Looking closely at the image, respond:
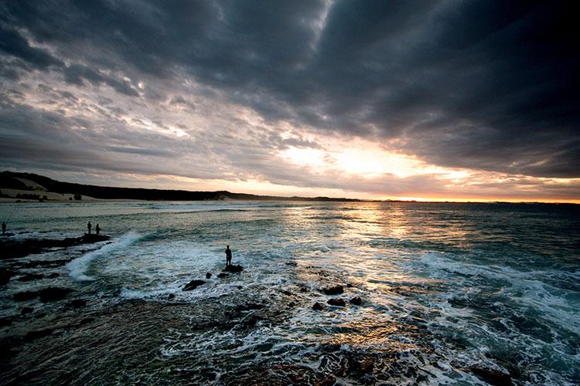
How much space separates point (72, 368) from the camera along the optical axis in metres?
5.81

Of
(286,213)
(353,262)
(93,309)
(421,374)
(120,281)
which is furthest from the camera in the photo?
(286,213)

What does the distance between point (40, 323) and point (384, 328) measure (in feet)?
38.0

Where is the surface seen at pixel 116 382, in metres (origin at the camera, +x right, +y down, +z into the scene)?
(-3.97, 4.34, 5.36)

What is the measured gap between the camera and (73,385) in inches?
208

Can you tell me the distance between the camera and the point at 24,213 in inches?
1994

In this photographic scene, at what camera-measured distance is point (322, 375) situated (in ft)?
18.4

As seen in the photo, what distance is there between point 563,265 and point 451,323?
15.9 metres

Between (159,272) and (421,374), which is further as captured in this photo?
(159,272)

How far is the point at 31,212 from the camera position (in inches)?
2074

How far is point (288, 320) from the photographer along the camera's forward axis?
27.6ft

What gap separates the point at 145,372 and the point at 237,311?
3725 mm

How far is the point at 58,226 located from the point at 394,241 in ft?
150

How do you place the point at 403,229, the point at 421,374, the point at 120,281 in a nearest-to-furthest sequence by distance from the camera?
the point at 421,374 → the point at 120,281 → the point at 403,229

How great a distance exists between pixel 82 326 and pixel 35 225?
1609 inches

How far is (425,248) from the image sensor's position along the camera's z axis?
21812 millimetres

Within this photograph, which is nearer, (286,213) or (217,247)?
(217,247)

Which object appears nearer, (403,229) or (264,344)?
(264,344)

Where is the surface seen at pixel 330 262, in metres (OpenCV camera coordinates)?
(2.87, 4.94, 16.58)

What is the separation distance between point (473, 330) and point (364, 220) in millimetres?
44635

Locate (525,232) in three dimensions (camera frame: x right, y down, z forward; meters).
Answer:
(33.36, 5.64, 33.25)

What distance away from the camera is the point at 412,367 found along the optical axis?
6023mm

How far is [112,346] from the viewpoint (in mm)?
6656
